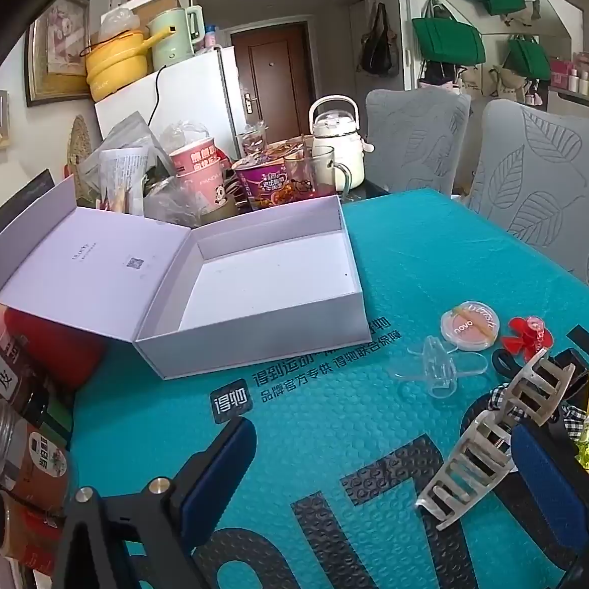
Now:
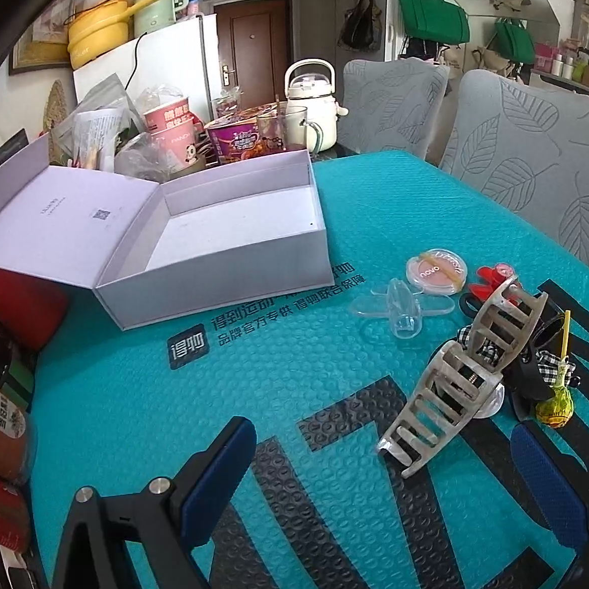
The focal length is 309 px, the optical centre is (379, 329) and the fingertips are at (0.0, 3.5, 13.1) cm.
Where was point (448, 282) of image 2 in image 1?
[481, 337]
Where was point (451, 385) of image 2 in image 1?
[483, 453]
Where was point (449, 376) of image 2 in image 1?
[482, 445]
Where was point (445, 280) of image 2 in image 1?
[479, 335]
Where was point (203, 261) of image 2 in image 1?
[243, 320]
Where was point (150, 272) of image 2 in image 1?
[191, 330]
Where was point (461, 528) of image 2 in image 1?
[488, 573]
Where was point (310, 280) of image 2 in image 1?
[348, 338]
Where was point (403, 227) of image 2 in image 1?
[436, 276]
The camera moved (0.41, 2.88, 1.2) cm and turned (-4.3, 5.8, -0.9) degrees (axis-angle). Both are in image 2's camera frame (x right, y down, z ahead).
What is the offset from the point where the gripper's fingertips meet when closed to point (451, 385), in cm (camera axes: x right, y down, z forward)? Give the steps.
In image 1: (483, 453)
Lens distortion: too large to triangulate
Depth: about 15.2 cm
Right of the camera: about 3.7 cm
Down from the camera: about 2.8 cm
From the fingertips = (right, down, depth) - fingertips = (3.7, 2.8, 15.2) - (0.0, 3.5, 13.1) = (3.7, -0.7, 2.1) cm
Between the fingers? no
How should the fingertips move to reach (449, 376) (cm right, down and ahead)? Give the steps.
In image 1: (482, 445)
Lens distortion: too large to triangulate
Depth: about 15.0 cm
Right of the camera = (x - centre x) * depth / focal length = (449 - 379) * 15.0 / 309 = 3.4 cm
Down from the camera = (y - centre y) * depth / focal length = (376 - 329) * 15.0 / 309 = 2.3 cm
From the fingertips = (right, down, depth) - fingertips = (3.4, 2.3, 15.0) - (0.0, 3.5, 13.1) = (3.4, -1.2, 1.9) cm
Between the fingers? no
